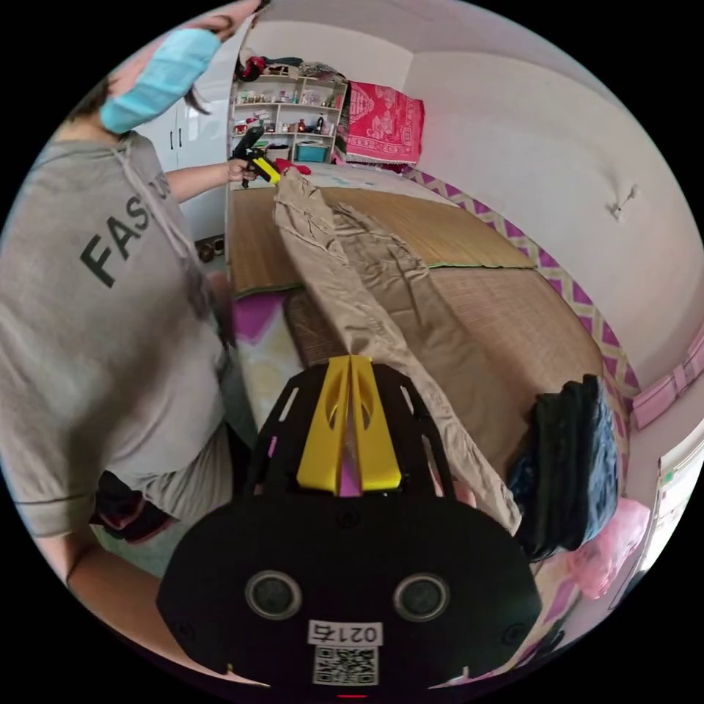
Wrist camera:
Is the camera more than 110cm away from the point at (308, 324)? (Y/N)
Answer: N
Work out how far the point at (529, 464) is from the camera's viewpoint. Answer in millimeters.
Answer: 423
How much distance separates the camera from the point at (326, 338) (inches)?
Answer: 22.4
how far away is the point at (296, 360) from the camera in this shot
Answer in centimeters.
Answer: 53.5
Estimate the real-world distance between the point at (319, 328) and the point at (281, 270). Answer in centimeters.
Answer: 30.1
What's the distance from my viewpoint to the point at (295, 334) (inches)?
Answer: 22.4
